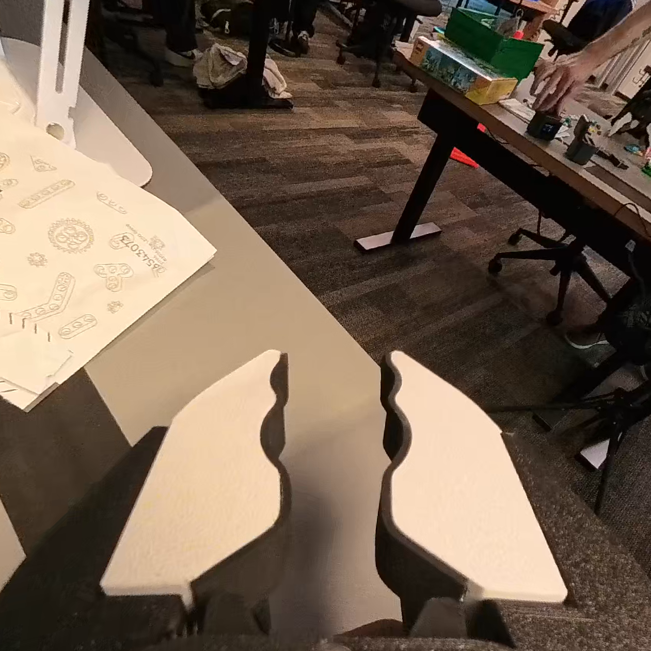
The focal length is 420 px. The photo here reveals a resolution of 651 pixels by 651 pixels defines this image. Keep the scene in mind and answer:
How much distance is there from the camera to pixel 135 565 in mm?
61

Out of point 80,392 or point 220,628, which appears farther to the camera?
point 80,392

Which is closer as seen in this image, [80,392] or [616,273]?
[80,392]

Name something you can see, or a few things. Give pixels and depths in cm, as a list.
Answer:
- torn white paper parts bag (2, 231): 22.3 cm

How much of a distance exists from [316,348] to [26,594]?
200mm

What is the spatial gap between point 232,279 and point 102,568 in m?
0.22

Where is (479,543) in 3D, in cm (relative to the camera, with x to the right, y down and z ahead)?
(2.6, 3.7, 6.4)

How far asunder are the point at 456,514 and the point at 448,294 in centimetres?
185.8

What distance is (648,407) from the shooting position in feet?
4.24

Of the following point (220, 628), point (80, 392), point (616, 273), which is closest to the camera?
point (220, 628)

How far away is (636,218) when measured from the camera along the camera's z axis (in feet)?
3.36

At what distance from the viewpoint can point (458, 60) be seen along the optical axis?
1.26 meters

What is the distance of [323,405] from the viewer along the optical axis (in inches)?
8.78

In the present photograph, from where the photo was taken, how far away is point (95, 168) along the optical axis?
264mm

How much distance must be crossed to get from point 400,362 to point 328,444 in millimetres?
104

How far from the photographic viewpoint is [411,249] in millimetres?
2021

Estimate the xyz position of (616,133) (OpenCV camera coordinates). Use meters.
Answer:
(1.011, -0.639, 1.524)

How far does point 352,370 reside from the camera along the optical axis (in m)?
0.25
